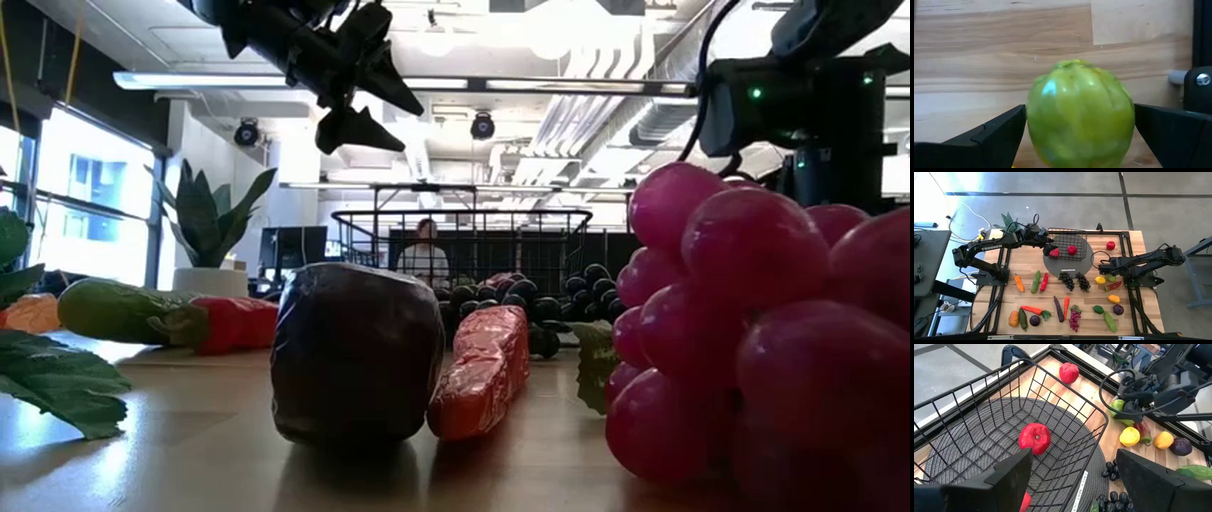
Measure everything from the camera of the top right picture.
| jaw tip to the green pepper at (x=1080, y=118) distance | 2.9 cm |
